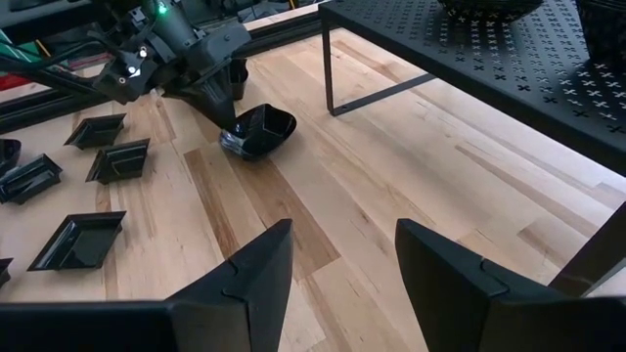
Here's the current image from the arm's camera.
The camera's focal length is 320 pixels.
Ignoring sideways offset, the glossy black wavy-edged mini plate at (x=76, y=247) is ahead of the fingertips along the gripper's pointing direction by 6.2 inches.
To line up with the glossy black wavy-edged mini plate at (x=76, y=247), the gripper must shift left.
